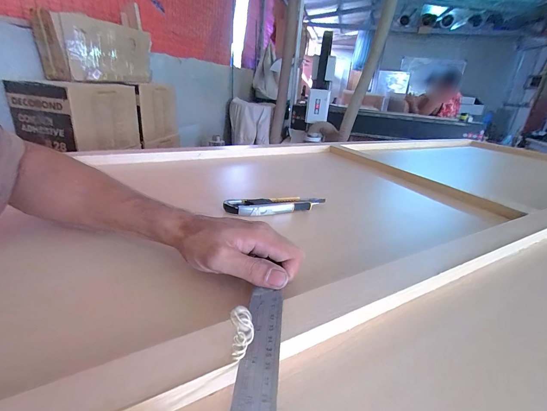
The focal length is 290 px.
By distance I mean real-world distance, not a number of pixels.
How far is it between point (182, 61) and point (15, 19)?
3.414ft

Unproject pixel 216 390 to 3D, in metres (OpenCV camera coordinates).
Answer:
(-0.038, 0.124, 0.192)

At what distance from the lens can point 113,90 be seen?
112.5cm

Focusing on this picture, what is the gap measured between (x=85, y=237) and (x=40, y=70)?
108.1cm

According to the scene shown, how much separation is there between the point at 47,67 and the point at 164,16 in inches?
44.74

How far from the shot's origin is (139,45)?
1.289m

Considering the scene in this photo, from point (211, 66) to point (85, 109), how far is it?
147.1cm

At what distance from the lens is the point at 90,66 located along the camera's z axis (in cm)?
108.0

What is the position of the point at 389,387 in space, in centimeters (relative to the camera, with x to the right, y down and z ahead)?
(8.3, 13.1, 20.7)

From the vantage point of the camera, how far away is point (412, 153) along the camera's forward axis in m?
1.019

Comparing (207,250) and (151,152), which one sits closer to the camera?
(207,250)

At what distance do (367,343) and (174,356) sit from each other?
15.3 centimetres

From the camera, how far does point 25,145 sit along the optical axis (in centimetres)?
32.4

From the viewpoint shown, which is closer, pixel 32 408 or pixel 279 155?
pixel 32 408

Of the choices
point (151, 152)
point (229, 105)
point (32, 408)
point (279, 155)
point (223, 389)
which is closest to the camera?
point (32, 408)

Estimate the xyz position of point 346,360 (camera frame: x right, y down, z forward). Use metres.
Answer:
(0.057, 0.121, 0.224)

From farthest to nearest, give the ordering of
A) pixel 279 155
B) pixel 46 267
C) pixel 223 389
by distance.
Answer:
pixel 279 155, pixel 46 267, pixel 223 389

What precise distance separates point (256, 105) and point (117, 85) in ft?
5.772

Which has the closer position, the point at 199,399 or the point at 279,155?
the point at 199,399

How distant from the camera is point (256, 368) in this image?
0.190 metres

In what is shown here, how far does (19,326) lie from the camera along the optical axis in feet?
0.725

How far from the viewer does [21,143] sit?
323 mm

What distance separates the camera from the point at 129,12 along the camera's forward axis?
1448 millimetres
